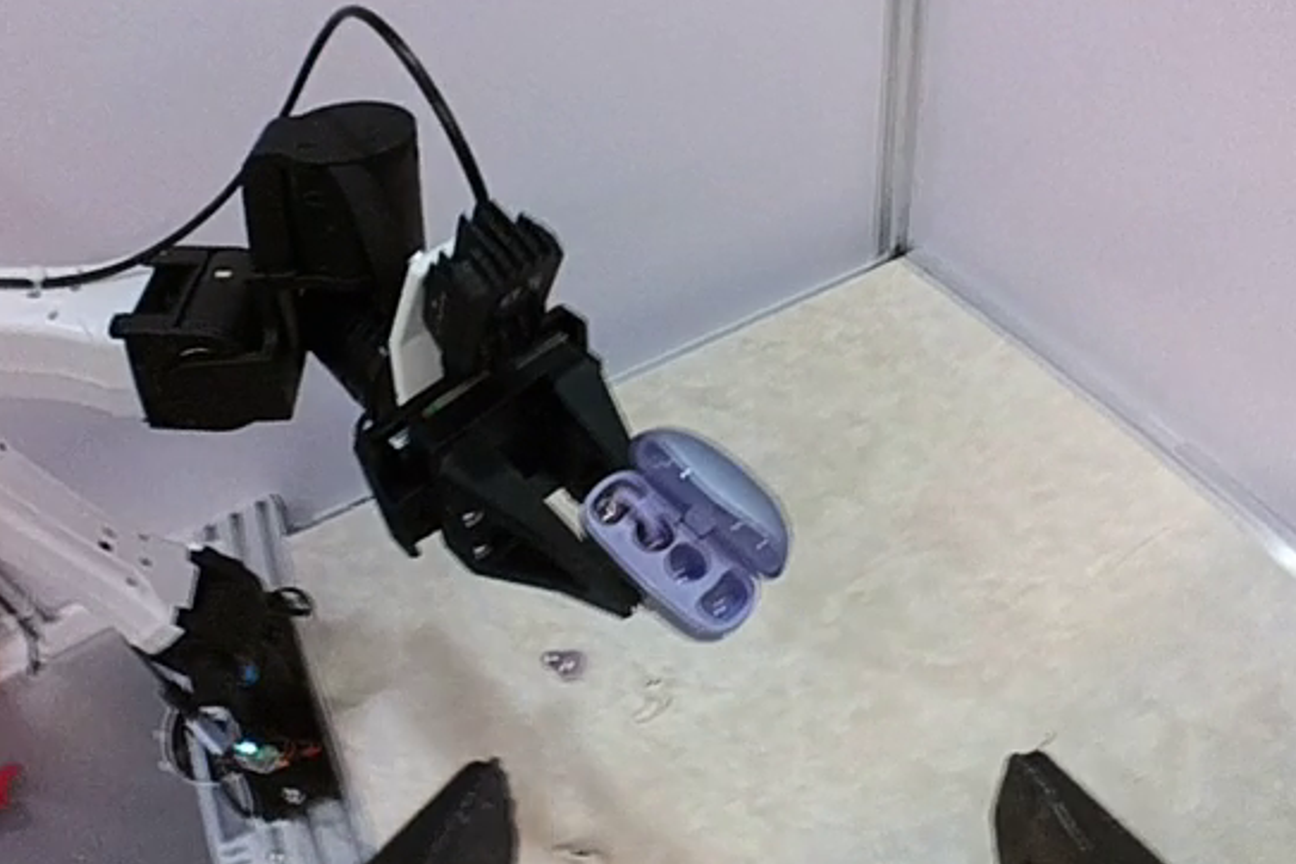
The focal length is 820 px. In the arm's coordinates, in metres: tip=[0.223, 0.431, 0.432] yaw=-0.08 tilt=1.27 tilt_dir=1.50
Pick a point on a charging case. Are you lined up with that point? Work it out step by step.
Charging case: pixel (688, 533)
Going straight down, the gripper lands: below the picture
Gap right in the picture ≈ -0.024 m
Gap up in the picture ≈ 0.122 m
Picture right, in the arm's axes = (cos(yaw), sin(yaw)) = (cos(-0.08), sin(-0.08)) = (0.997, -0.080)
Picture up, in the arm's axes = (-sin(yaw), cos(yaw)) = (0.080, 0.997)
Move = gap right * picture right + gap up * picture up = -0.024 * (0.997, -0.080) + 0.122 * (0.080, 0.997) = (-0.014, 0.124) m
Goal = tip + move = (0.223, 0.431) + (-0.014, 0.124) = (0.209, 0.555) m
Distance to move = sqrt((-0.014)^2 + 0.124^2) = 0.125 m
Lined up (within 0.02 m)? 0.125 >= 0.02, so no
